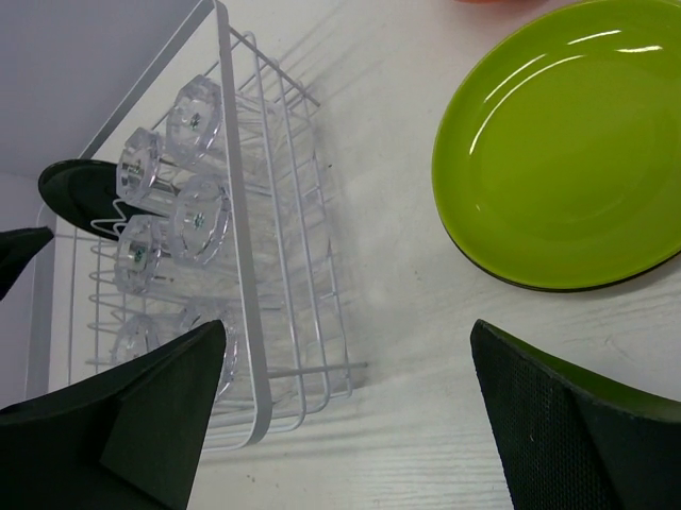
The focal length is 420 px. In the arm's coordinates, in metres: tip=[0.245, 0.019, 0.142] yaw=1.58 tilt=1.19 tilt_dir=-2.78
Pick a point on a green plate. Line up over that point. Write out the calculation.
Green plate: pixel (557, 156)
Spot straight below the gripper: (491, 321)
Offset right in the picture: about 0.045 m
Offset up in the picture: about 0.088 m
Picture right, in the arm's axes = (cos(yaw), sin(yaw)) = (cos(1.58), sin(1.58)) = (-0.009, 1.000)
Picture up, in the arm's axes = (-sin(yaw), cos(yaw)) = (-1.000, -0.009)
Move = offset right * picture right + offset up * picture up = 0.045 * (-0.009, 1.000) + 0.088 * (-1.000, -0.009) = (-0.088, 0.044) m
New position = tip + move = (0.245, 0.019) + (-0.088, 0.044) = (0.157, 0.063) m
Distance to move = sqrt((-0.088)^2 + 0.044^2) = 0.098 m
Lined up before the move (within 0.02 m)? 0.098 >= 0.02, so no
